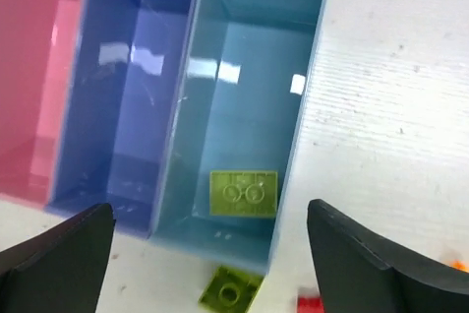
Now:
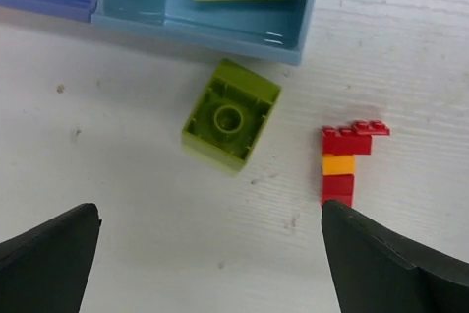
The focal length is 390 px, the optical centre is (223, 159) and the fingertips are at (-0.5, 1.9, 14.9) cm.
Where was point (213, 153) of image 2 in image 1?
out of view
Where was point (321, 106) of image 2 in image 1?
[296, 282]
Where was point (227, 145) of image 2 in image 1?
[228, 312]
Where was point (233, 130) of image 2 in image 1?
[232, 302]
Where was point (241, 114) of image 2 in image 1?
[237, 291]
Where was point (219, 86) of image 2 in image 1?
[223, 271]
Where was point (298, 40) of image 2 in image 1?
[269, 251]
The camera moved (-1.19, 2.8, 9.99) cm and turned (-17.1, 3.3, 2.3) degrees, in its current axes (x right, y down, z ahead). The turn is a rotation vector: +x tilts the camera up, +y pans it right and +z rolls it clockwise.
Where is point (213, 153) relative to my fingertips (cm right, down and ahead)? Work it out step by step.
Match in image 1: out of view, so can't triangulate
Depth: about 17.3 cm
Right of the camera = (x - centre x) * depth / focal length = (213 - 223) * 17.3 / 390 = -0.4 cm
Down from the camera = (y - centre y) * depth / focal length = (153 - 159) * 17.3 / 390 = -0.3 cm
Offset = (right, down, depth) - fingertips = (-0.4, -0.3, 17.3) - (-0.5, 1.9, 14.9) = (0.1, -2.2, 2.4) cm
Between the fingers? no
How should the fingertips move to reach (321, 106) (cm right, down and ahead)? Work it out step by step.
Match in image 1: (296, 282)
Lens distortion: small
With the camera's turn undone = (296, 282) rotated by (17.1, -3.3, -2.3) degrees = (272, 159)
Disparity in y = 159 - 106 = 53 px
Pixels from centre = 159 - 159 = 0 px
Depth = (focal length * move down - pixels from centre * move ahead) / disparity = (390 * 2.8 - 0 * 9.99) / 53 = (1092 - 0) / 53 = 1092 / 53 = 20.6 cm
Right of the camera = (x - centre x) * depth / focal length = (321 - 223) * 20.6 / 390 = 5.2 cm
Down from the camera = (y - centre y) * depth / focal length = (106 - 159) * 20.6 / 390 = -2.8 cm
Offset = (right, down, depth) - fingertips = (5.2, -2.8, 20.6) - (-0.5, 1.9, 14.9) = (5.7, -4.7, 5.7) cm
Between the fingers? no
